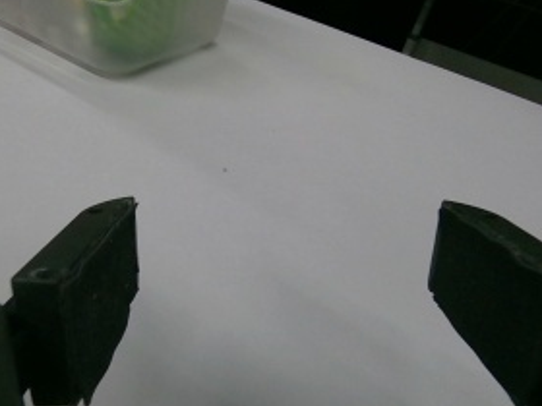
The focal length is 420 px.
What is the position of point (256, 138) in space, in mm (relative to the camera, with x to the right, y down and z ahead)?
(-9, -39, 254)

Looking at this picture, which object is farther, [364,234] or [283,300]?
[364,234]

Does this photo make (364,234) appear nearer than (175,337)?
No

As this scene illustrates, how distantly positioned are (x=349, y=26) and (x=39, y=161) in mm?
1430

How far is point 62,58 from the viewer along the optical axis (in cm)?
27.7

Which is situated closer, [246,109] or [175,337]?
[175,337]

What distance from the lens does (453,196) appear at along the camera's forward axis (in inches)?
9.89

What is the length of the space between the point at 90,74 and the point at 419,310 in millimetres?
241

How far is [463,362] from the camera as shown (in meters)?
0.165

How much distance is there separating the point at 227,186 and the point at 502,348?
0.154 meters

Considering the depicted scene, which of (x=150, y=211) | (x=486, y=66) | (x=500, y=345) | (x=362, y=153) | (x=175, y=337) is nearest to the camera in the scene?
(x=500, y=345)

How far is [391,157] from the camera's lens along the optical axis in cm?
27.1

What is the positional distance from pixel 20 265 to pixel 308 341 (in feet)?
0.366

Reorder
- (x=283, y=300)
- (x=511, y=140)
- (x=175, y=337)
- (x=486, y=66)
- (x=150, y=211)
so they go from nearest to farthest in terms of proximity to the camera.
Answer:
(x=175, y=337) < (x=283, y=300) < (x=150, y=211) < (x=511, y=140) < (x=486, y=66)

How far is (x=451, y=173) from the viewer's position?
0.273 meters

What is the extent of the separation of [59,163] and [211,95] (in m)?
0.119

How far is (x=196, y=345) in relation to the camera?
146mm

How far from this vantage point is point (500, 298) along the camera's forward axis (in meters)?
0.079

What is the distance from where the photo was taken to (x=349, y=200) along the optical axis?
0.226 meters

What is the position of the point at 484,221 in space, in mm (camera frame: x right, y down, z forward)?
(43, 4, 88)

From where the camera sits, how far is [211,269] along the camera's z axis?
0.172 metres

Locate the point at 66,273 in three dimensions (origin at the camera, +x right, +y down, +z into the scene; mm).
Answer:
(-32, 11, 63)

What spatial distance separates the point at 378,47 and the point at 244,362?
39.1 cm
